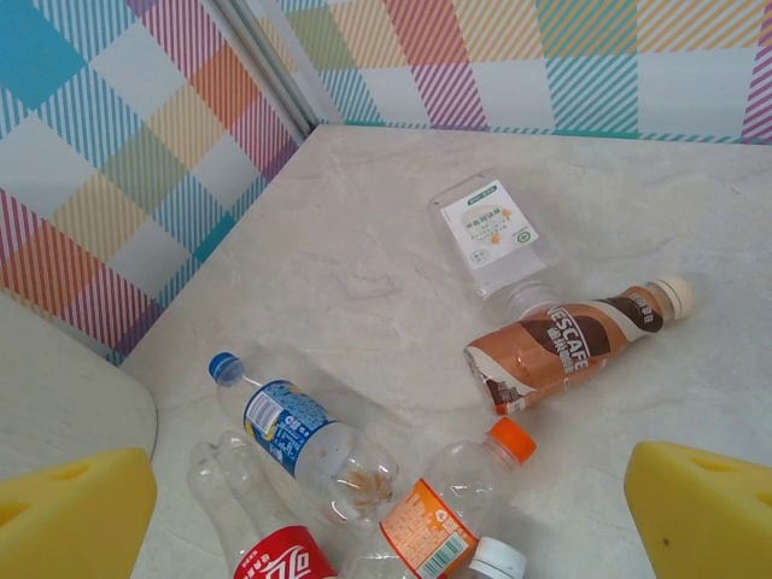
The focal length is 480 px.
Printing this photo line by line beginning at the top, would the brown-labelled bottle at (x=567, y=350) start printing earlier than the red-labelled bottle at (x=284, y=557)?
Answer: Yes
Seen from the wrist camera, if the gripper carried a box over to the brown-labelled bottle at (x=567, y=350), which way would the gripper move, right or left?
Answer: Right
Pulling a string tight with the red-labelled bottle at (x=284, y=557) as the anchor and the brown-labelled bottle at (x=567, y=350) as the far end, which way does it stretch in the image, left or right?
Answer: Right
